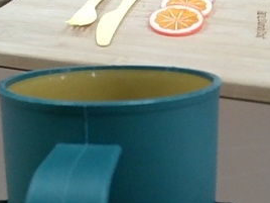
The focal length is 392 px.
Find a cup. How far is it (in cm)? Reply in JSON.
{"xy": [116, 137], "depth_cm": 10.3}
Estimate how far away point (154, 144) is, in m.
0.10
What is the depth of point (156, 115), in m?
0.10
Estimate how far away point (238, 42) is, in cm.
37.5
